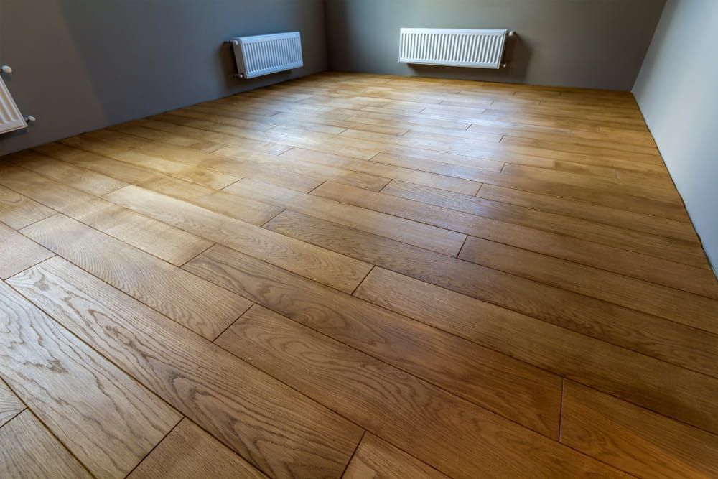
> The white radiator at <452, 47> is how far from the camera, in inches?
159.4 inches.
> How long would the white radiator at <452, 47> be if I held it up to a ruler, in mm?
It comes to about 980 millimeters.
